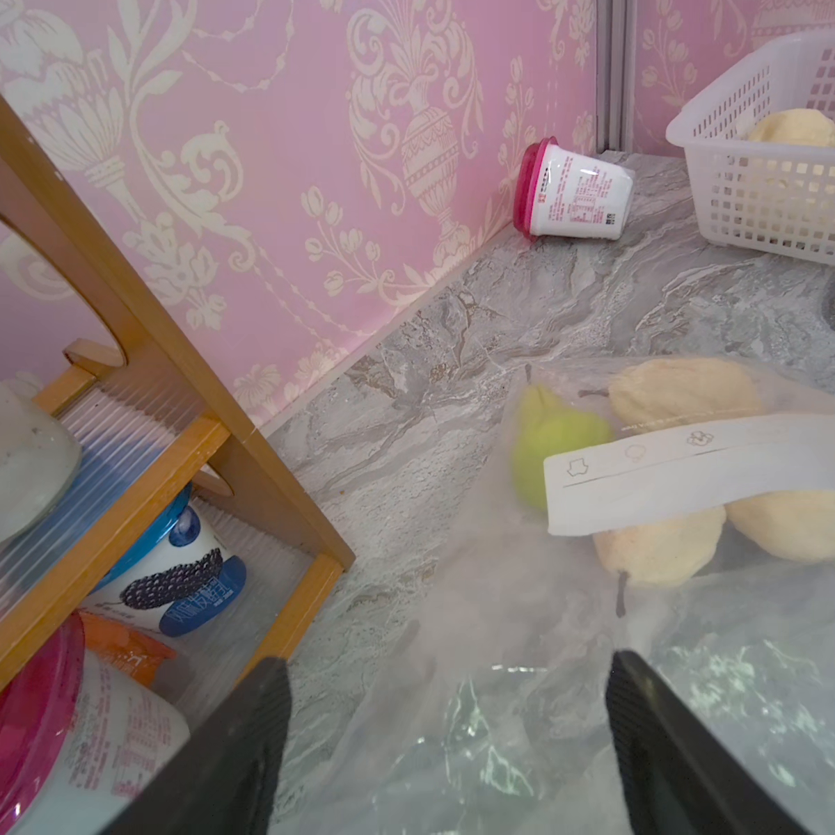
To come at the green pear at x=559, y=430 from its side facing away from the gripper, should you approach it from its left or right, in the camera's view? Right
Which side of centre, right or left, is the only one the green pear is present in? Right
